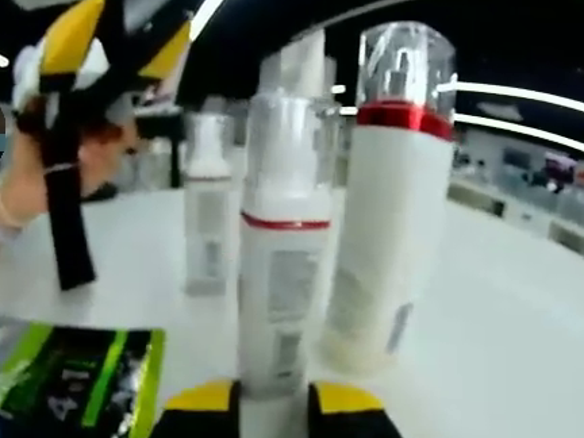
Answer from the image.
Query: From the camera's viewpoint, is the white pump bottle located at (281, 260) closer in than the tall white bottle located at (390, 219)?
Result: Yep.
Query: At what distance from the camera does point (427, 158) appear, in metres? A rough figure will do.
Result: Around 0.11 m.
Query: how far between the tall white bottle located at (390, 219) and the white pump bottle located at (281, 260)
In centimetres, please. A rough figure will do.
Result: Around 5 cm.
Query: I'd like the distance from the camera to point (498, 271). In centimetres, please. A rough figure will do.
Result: Around 30 cm.
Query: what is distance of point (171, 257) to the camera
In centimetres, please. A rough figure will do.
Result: Around 25 cm.
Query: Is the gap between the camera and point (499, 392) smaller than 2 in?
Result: Nope.
